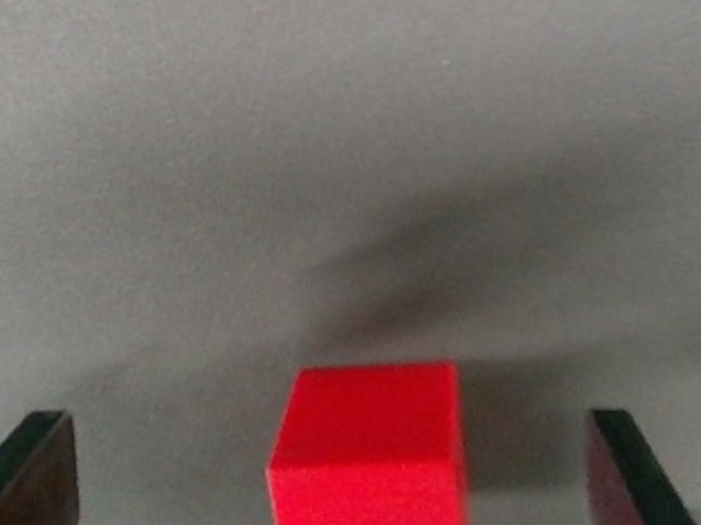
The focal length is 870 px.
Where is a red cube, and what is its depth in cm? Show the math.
Location: (367, 467)
Edges: (273, 493), (466, 486)
Size in the image = √((466 - 273)² + (493 - 486)²) = 193 px
Physical size ≈ 3.4 cm
Distance from the camera = focal length · physical size / size in the image = 870 · 3.4 / 193 = 15.3 cm
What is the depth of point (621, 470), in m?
0.127
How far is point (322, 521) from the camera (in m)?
0.151
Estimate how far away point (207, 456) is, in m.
0.199
